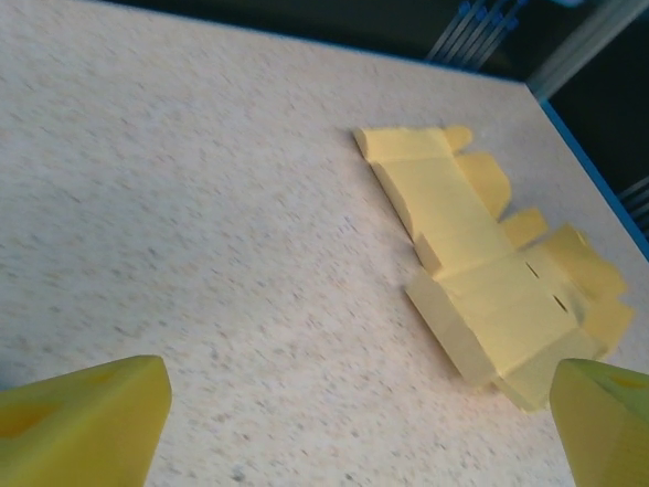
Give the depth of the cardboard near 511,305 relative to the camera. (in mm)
439 millimetres
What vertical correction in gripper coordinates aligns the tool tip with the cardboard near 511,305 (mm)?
203 millimetres down
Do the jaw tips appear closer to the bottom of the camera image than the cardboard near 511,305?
yes
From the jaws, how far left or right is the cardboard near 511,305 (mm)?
156 millimetres to the right
